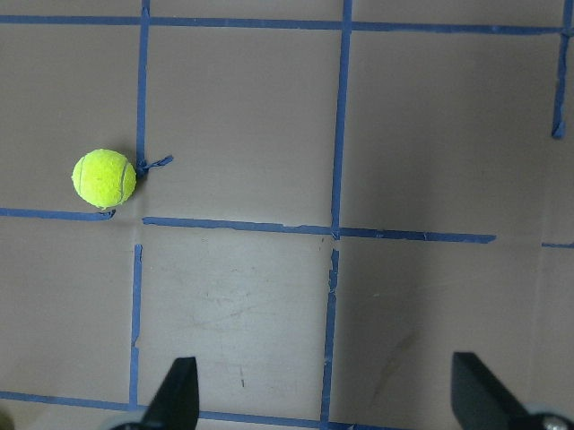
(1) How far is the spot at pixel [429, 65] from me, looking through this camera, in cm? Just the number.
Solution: 47.6
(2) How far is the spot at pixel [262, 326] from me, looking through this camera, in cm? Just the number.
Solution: 50.8
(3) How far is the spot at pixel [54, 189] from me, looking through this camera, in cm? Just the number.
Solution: 51.6
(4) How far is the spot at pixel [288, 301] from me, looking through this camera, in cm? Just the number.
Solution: 50.4
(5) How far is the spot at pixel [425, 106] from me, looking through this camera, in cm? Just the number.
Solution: 47.9
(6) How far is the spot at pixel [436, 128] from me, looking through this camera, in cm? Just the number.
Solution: 48.0
